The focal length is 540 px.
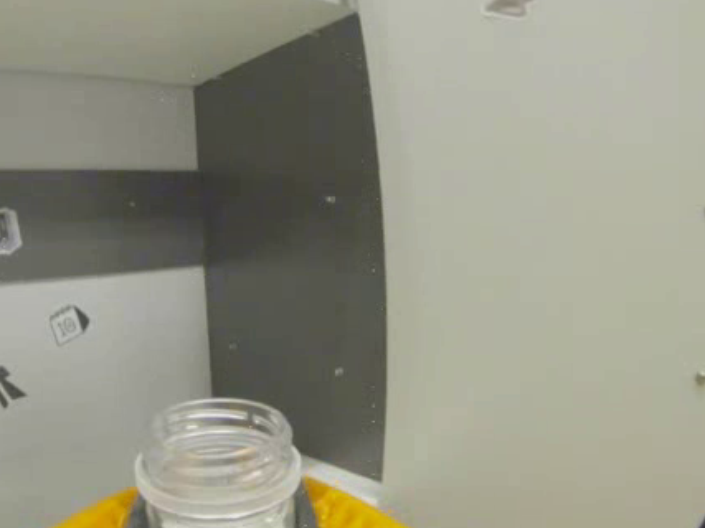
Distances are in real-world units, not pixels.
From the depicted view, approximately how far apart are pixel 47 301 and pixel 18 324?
39 mm

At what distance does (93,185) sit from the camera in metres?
0.481

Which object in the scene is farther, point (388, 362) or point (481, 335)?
point (388, 362)

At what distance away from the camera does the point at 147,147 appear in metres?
0.529

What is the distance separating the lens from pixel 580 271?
1.003ft

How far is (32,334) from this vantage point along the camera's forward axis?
433 mm

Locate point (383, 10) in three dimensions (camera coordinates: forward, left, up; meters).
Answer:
(0.370, -0.036, 0.220)

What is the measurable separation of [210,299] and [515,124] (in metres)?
0.404

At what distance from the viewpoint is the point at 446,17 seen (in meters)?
0.338

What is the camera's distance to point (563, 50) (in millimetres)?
289

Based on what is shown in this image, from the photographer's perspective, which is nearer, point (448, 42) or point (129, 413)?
point (448, 42)

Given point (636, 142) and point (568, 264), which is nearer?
point (636, 142)

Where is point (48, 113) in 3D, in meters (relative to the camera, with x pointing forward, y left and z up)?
(0.442, 0.298, 0.172)

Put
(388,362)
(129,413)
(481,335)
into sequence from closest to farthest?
(481,335), (388,362), (129,413)

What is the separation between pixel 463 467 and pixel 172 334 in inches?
13.77

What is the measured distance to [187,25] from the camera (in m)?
0.384

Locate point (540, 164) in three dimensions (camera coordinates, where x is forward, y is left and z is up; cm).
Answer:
(31.4, -12.2, 6.7)

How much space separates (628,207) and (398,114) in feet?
0.613

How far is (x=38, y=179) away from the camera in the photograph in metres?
0.437

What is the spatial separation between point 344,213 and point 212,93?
0.816 ft

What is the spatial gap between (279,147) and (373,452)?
1.068ft

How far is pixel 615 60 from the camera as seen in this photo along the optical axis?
270 mm

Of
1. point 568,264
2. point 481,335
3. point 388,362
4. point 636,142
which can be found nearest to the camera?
point 636,142
